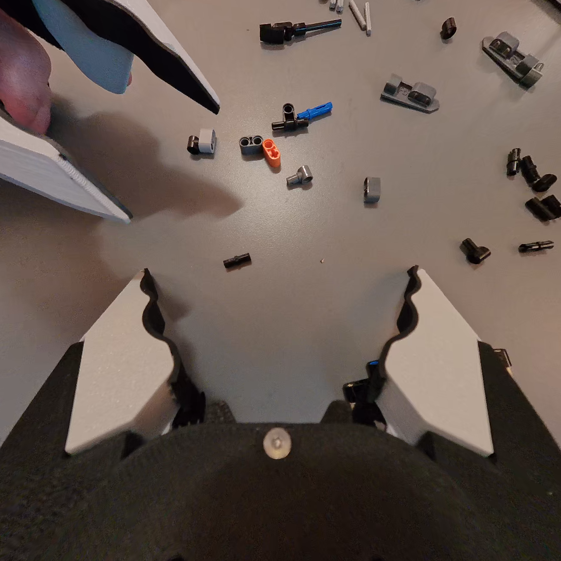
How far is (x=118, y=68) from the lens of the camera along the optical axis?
11.4cm

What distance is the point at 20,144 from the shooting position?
0.228 feet

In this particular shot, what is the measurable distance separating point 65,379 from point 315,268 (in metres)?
0.117

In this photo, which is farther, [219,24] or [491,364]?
[219,24]

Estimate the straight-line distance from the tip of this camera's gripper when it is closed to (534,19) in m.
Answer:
0.250

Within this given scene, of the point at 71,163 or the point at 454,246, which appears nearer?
the point at 71,163

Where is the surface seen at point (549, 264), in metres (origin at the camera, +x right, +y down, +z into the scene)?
(0.160, -0.009, 0.140)

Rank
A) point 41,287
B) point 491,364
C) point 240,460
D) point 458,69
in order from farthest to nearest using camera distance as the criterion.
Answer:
point 458,69 > point 41,287 > point 491,364 > point 240,460

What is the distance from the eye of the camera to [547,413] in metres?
0.127

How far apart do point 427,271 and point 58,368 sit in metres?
0.172

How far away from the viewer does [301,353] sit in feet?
0.441

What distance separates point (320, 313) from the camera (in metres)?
0.138

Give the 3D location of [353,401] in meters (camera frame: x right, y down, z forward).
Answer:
(0.039, 0.066, 0.127)

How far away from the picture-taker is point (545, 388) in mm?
129

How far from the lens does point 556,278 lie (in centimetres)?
13.9

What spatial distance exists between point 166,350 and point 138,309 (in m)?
0.027

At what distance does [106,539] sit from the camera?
1.48 inches

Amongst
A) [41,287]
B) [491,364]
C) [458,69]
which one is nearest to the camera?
[491,364]

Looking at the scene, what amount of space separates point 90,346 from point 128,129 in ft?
0.506

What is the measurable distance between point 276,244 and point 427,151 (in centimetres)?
11.6

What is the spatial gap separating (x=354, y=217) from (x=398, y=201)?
0.030 metres

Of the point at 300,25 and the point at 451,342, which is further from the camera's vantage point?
the point at 300,25

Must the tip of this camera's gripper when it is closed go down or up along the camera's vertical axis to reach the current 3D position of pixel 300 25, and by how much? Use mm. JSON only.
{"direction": "up", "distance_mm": 161}

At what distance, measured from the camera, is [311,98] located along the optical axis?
161mm

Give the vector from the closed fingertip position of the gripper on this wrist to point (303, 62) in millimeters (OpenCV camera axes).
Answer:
(16, -138, 13)

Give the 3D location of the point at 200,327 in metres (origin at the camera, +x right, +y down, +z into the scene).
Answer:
(-0.047, 0.027, 0.138)

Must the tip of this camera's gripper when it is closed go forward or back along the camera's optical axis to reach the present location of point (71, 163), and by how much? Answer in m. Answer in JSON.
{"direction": "back", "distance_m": 0.076}
